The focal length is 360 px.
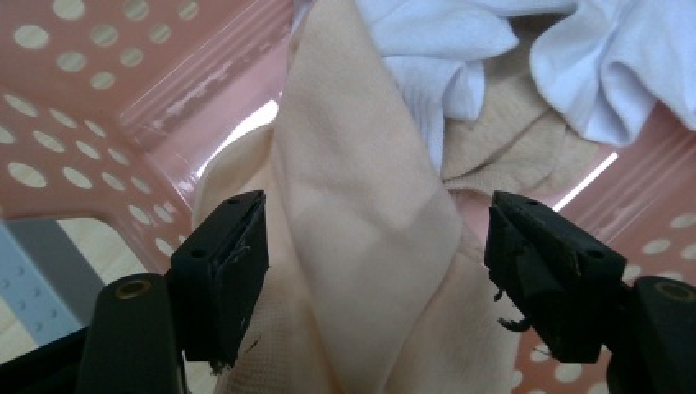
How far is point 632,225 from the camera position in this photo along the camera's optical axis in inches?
6.08

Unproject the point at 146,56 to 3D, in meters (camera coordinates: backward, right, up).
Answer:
(-0.148, -0.084, 0.059)

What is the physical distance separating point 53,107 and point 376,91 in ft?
0.38

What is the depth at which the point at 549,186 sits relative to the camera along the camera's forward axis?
0.493 ft

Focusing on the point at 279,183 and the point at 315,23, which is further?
the point at 279,183

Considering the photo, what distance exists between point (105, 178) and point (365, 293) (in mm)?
97

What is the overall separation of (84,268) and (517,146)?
149 millimetres

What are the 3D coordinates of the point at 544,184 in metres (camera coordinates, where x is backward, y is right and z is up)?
(-0.149, 0.082, 0.005)

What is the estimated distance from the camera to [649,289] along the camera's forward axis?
6.1cm

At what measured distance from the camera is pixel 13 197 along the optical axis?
0.279 feet

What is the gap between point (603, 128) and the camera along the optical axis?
149 mm

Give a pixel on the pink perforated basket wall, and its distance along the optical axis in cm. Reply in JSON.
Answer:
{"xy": [66, 105], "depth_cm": 13.3}

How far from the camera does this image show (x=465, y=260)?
0.337ft

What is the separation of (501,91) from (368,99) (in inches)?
2.47

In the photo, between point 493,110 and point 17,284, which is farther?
point 493,110

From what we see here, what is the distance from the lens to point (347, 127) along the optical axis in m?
0.10

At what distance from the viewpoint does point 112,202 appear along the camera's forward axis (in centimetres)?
11.5

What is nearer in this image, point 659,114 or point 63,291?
point 63,291
